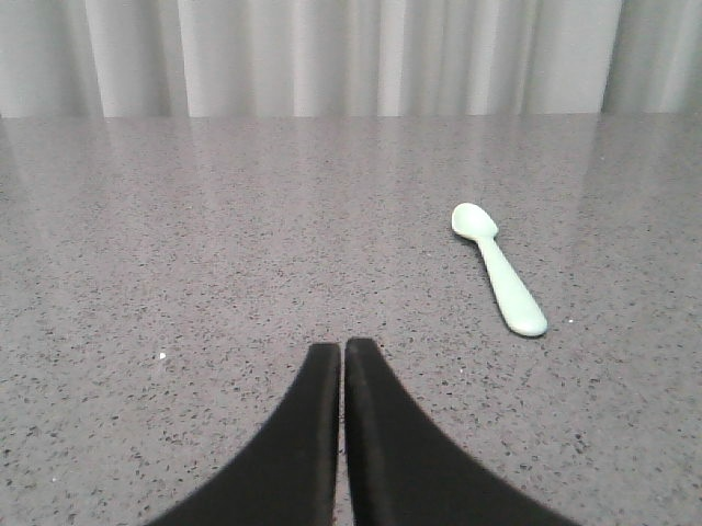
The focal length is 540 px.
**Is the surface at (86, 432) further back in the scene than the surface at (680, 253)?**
no

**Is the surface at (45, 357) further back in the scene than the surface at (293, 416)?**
yes

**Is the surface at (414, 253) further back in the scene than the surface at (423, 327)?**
yes

